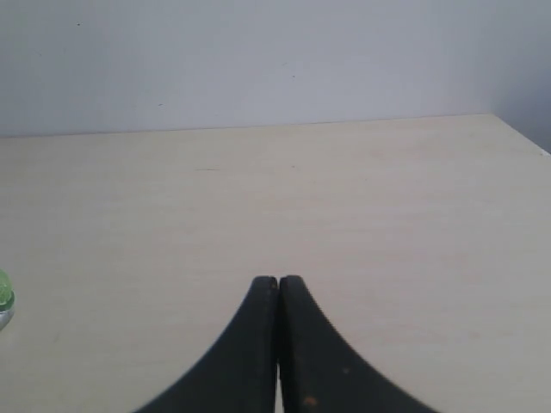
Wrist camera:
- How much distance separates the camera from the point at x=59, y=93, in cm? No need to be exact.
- About 64 cm from the camera.
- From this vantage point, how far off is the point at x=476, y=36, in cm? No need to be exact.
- Approximately 64 cm.
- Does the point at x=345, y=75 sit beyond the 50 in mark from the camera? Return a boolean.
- False
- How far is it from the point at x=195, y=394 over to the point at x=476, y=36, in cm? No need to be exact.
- Somewhere around 71 cm.
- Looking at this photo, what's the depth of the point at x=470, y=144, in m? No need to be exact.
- 0.62 m, roughly.
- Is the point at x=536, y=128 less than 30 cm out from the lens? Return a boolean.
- False
